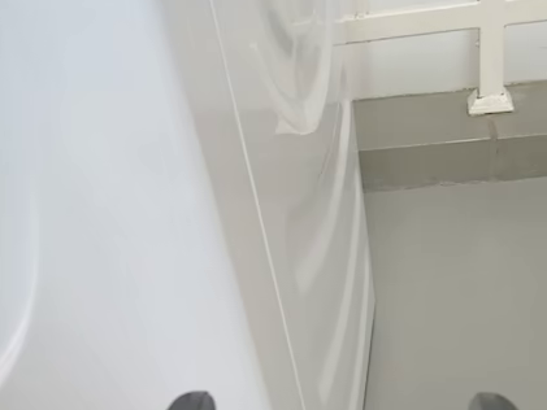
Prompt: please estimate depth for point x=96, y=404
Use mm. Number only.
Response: 336

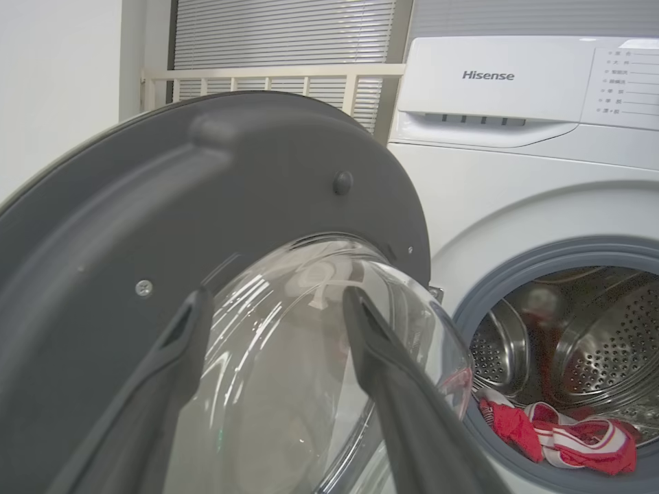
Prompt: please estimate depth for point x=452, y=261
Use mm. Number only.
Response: 468

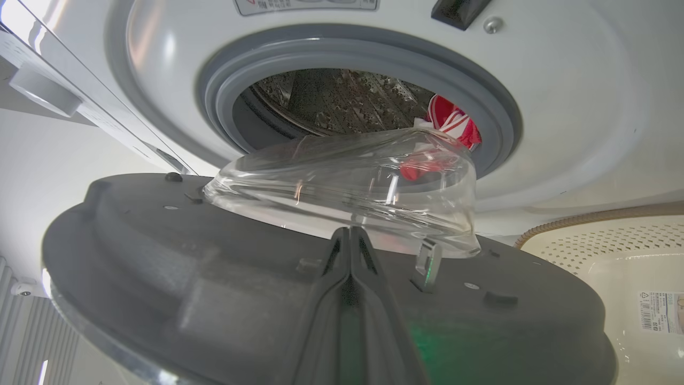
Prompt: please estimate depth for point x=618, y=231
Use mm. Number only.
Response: 339

